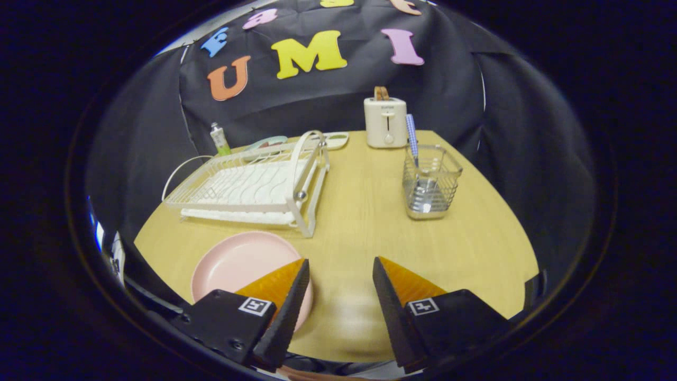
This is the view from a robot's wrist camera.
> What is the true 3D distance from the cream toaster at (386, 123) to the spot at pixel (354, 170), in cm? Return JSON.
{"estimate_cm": 18.2}
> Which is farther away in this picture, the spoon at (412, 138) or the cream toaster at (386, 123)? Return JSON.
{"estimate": "cream toaster"}
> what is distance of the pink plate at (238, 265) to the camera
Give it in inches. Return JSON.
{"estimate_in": 8.0}
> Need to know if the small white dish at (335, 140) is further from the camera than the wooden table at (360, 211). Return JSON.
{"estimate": true}
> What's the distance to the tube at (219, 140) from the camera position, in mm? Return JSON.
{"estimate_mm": 544}
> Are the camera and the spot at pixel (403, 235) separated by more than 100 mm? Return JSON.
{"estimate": true}
